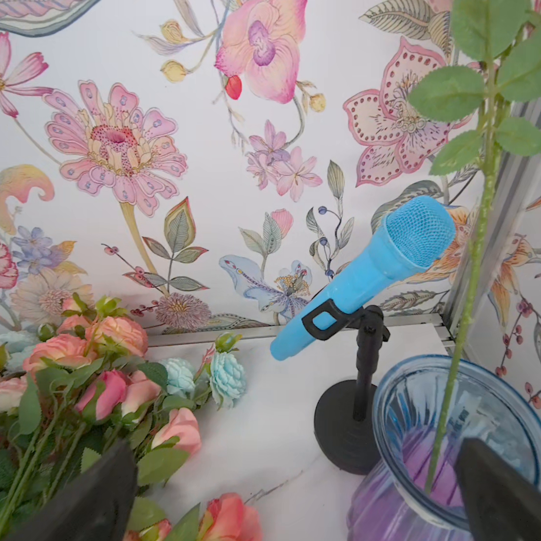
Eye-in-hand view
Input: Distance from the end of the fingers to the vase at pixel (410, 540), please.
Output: About 215mm.
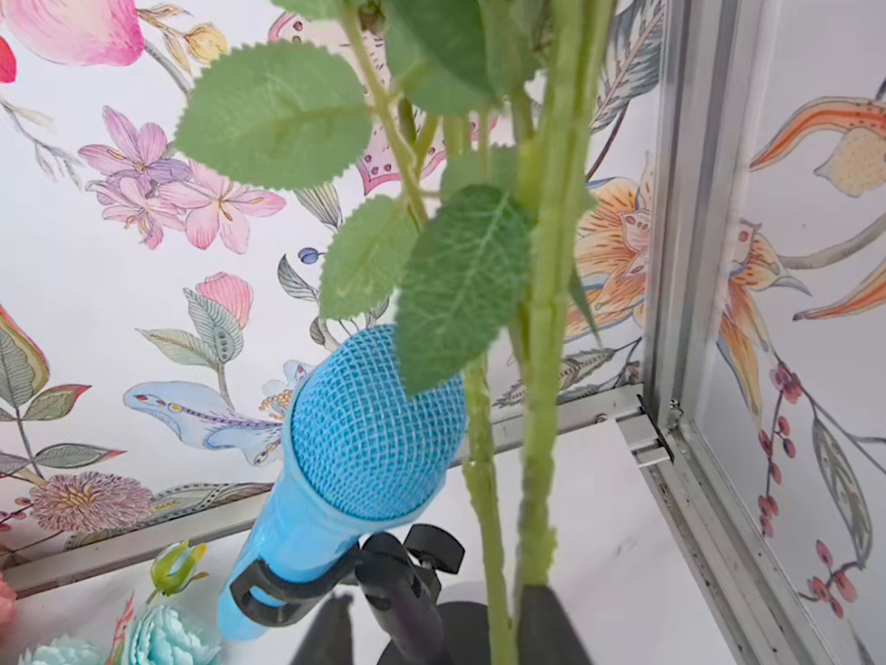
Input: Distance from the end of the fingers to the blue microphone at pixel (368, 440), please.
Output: About 63mm.
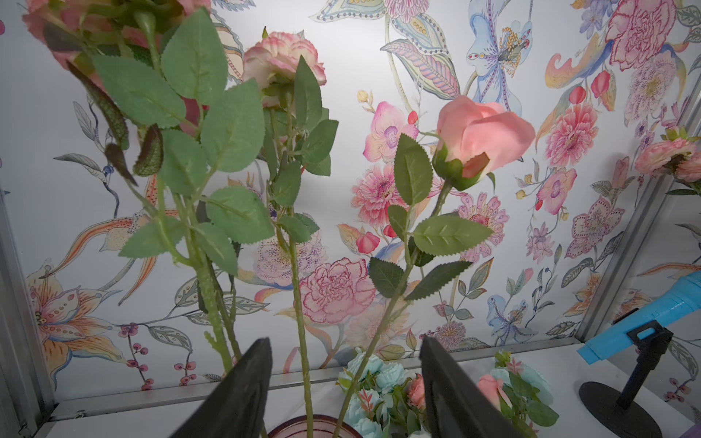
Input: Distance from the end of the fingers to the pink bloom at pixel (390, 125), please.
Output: About 350mm.
